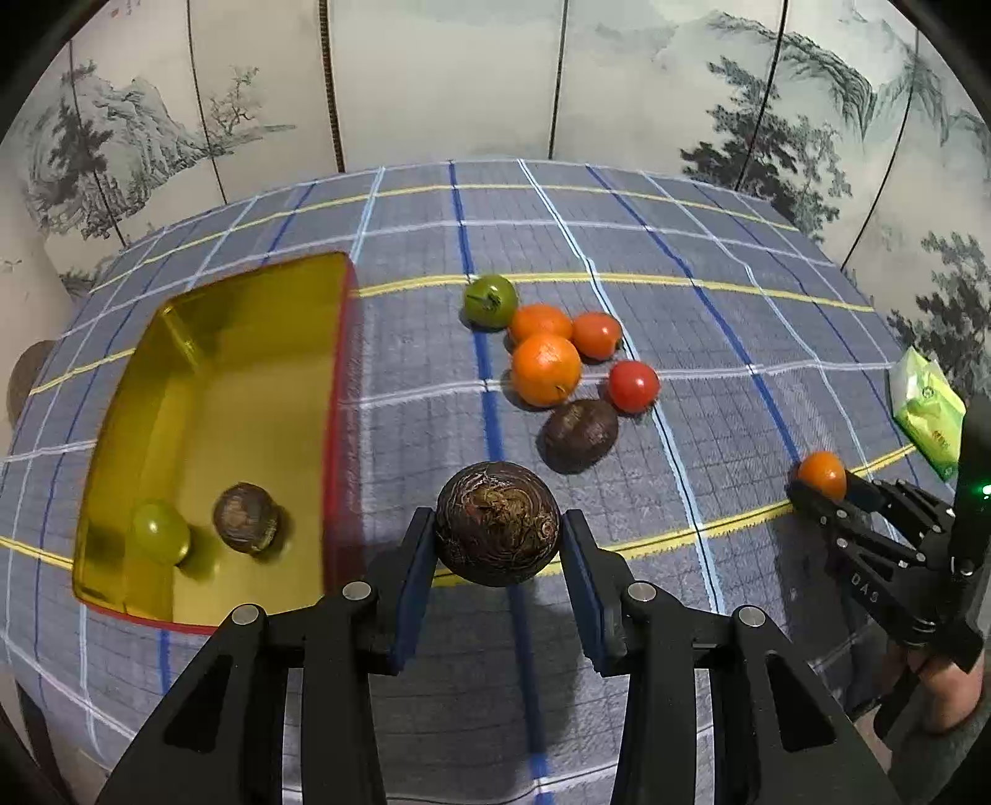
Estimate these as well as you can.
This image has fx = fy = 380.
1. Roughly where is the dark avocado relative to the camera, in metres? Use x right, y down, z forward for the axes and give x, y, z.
(0.041, 0.007, 0.183)
